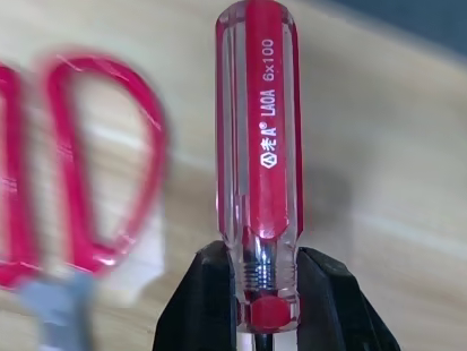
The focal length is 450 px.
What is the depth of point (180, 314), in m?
0.10
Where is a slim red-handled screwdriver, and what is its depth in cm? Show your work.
Position in the image: (259, 168)
Edge pixels: (217, 197), (302, 197)
Size in the image = 302 - 217 = 85 px
Physical size ≈ 2.3 cm
Distance = focal length × physical size / size in the image = 450 × 2.3 / 85 = 12.2 cm
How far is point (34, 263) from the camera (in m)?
0.16
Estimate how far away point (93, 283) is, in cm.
16.2
